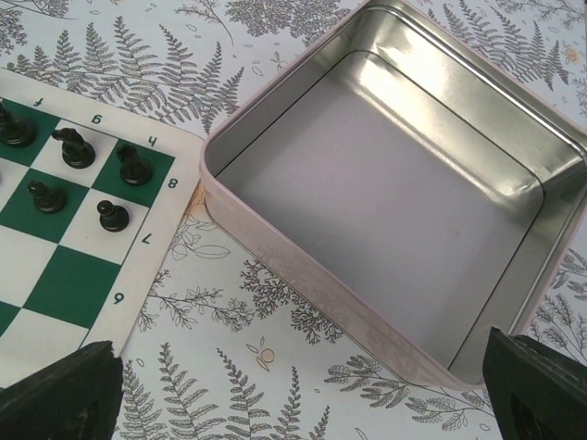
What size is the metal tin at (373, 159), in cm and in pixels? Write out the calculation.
Actual span ≈ 18.6 cm
Endpoints: (274, 80), (542, 294)
Span in pixels = √((542 - 274)² + (294 - 80)²) = 343 px
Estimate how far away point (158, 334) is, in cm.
21.5
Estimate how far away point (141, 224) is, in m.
0.232
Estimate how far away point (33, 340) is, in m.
0.202
